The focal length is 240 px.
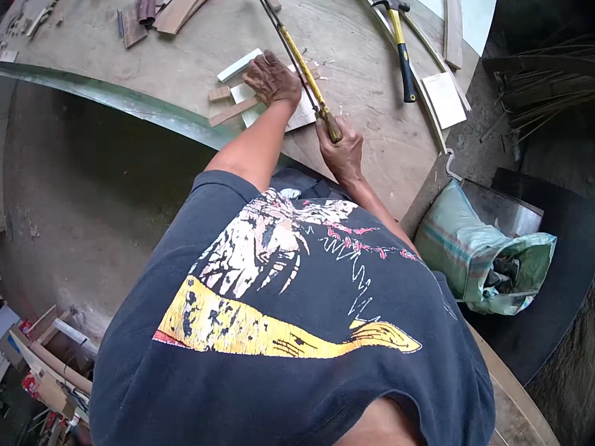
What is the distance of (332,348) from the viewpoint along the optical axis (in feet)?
0.481

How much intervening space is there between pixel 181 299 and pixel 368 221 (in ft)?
0.730

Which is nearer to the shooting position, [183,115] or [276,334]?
[276,334]

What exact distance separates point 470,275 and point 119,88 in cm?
144.2

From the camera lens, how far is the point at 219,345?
115 millimetres

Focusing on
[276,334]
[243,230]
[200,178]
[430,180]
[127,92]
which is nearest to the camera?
[276,334]

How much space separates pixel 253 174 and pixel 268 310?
0.150m

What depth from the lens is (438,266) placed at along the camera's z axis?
1.077 m

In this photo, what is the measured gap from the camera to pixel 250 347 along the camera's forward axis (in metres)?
0.124

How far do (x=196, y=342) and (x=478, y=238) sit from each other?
1252mm

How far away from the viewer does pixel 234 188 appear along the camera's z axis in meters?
0.215

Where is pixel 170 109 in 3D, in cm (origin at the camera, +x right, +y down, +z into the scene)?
(-28.6, -26.6, 44.9)

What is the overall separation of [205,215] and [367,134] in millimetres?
414

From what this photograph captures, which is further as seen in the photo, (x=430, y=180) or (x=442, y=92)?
(x=430, y=180)

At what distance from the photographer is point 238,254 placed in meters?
0.166

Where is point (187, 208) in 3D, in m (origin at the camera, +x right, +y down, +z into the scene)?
(-0.094, -0.013, 0.190)

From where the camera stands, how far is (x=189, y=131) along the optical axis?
18.47 inches

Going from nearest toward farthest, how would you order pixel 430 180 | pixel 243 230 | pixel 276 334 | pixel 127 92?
pixel 276 334, pixel 243 230, pixel 127 92, pixel 430 180

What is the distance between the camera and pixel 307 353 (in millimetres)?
137

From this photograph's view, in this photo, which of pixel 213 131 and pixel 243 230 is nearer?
pixel 243 230

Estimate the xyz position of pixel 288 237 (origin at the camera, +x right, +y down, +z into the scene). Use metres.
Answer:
(-0.006, 0.011, 0.177)

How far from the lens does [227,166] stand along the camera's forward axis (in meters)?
0.232

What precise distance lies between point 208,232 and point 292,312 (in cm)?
8.3
